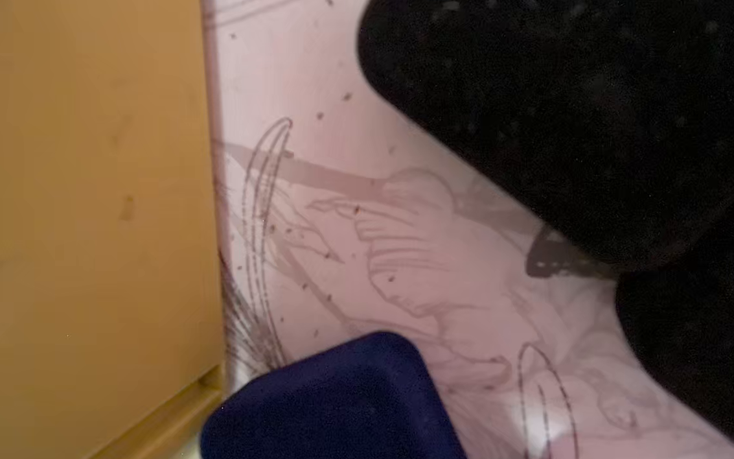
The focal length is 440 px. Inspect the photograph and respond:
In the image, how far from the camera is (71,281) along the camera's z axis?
74mm

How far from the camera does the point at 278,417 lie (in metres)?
0.090

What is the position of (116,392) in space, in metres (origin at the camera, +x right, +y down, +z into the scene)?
(-0.047, 0.029, 0.083)

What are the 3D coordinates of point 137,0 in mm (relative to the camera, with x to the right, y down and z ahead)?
(-43, -40, 84)

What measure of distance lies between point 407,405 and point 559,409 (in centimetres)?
3.4

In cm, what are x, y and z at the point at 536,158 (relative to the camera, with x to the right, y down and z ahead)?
(2.4, -0.9, 6.2)

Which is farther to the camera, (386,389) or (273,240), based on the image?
(273,240)

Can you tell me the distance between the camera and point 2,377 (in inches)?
2.51

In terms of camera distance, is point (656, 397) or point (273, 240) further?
point (273, 240)

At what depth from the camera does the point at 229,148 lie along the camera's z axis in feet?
0.353

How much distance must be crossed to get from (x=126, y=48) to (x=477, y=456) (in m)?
0.107

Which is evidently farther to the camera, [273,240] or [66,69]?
[273,240]

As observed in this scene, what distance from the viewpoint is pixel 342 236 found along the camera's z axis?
0.101m

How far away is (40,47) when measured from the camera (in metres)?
0.068

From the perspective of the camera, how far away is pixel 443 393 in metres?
0.099

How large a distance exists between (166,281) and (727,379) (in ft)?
0.325

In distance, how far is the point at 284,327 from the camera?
0.111 metres

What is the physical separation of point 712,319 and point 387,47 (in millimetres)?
58

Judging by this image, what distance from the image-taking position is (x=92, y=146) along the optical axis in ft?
0.252

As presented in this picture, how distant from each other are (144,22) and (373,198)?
0.179ft
